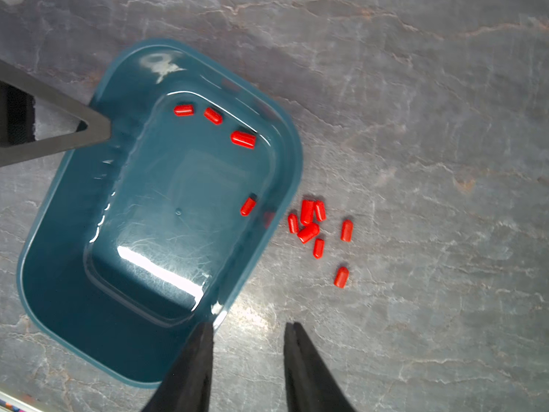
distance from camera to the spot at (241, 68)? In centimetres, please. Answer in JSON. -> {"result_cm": 23.6}
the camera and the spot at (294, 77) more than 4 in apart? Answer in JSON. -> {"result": true}
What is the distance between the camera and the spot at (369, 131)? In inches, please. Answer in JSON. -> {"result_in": 10.0}
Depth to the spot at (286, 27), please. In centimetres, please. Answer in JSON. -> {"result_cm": 23.5}
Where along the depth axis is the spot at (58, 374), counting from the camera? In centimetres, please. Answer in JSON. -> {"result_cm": 25.6}
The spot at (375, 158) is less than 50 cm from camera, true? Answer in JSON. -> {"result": true}
